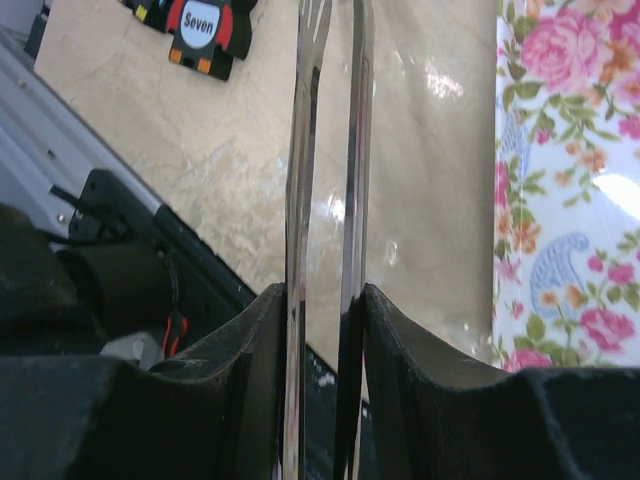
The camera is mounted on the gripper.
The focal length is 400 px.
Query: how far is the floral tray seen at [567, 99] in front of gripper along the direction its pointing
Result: It's 7.4 centimetres.
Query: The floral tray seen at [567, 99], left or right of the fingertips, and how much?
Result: Maybe 10.4 centimetres right.
